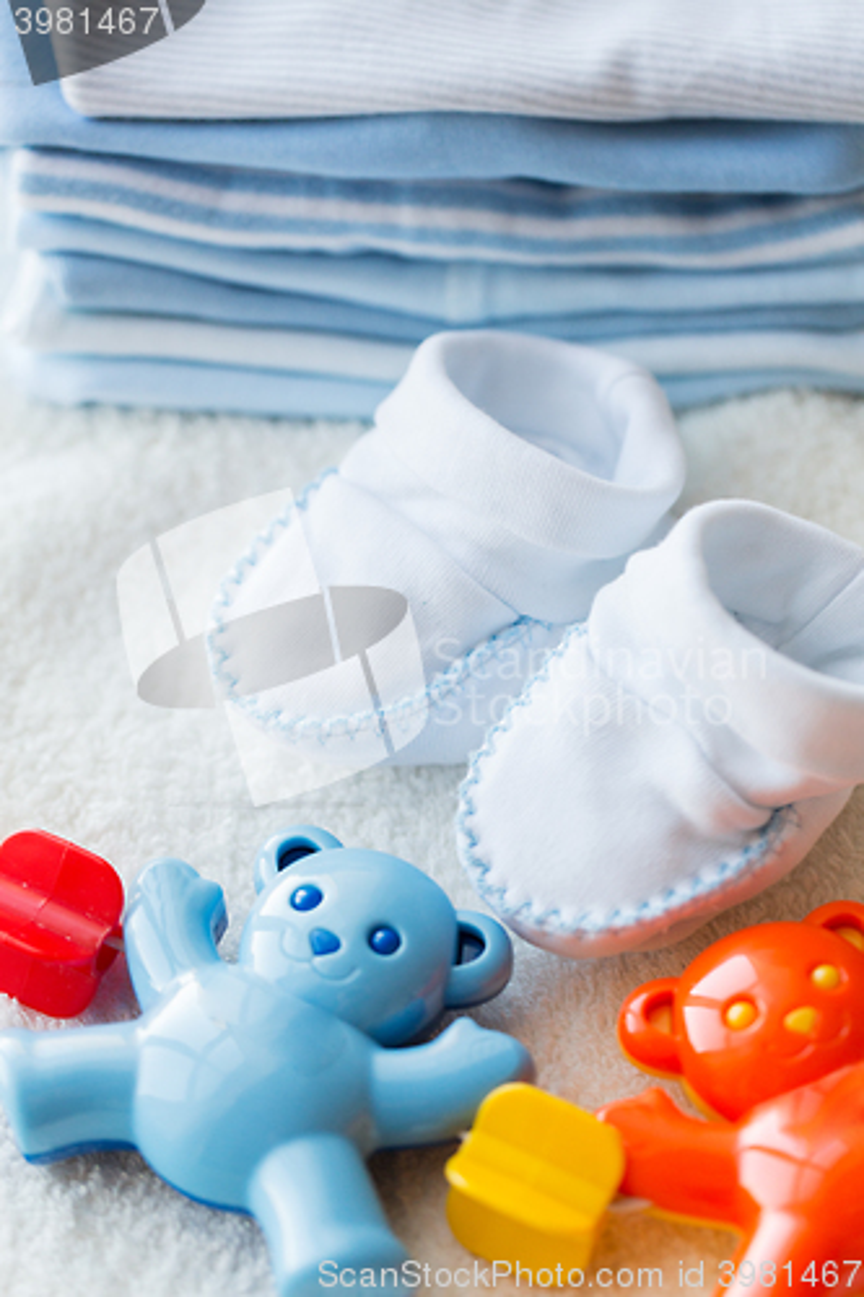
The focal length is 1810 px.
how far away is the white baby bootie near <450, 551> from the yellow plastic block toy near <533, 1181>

11.6cm

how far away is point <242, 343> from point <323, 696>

9.6cm

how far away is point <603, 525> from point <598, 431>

4.4cm

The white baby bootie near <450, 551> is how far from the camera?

31.3cm

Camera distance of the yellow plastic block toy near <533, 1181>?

23.5cm

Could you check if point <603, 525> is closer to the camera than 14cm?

No

